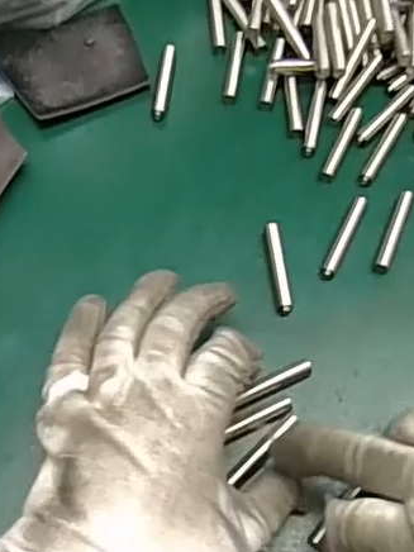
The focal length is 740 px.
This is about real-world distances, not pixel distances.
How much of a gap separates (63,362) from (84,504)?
0.072 metres

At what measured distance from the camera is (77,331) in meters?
0.325

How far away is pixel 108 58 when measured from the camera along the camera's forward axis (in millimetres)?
441

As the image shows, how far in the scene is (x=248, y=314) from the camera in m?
0.360

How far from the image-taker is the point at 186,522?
256mm

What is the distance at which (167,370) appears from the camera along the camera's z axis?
286 mm

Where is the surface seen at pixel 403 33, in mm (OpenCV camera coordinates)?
(110, -134, 425)

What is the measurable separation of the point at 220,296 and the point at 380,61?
0.192m

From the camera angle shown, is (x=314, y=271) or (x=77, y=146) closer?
(x=314, y=271)

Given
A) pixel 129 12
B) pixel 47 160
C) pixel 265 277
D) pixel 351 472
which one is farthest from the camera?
pixel 129 12

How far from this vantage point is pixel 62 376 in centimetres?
30.4

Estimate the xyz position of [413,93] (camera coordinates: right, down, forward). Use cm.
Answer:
(11.4, -10.0, 41.9)

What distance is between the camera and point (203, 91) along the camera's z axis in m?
0.433

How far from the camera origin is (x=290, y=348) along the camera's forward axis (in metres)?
0.351

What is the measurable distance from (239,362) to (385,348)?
0.090 m

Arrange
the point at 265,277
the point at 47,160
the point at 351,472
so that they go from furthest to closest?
the point at 47,160
the point at 265,277
the point at 351,472

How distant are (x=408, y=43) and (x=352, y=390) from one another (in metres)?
0.207

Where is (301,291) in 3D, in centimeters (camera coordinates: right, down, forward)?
(4.7, 0.8, 36.6)

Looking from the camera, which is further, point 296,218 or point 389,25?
point 389,25

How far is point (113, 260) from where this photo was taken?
37.8 cm

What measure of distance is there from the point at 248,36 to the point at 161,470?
0.279m

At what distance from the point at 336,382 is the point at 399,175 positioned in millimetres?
125

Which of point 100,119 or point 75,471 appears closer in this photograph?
point 75,471
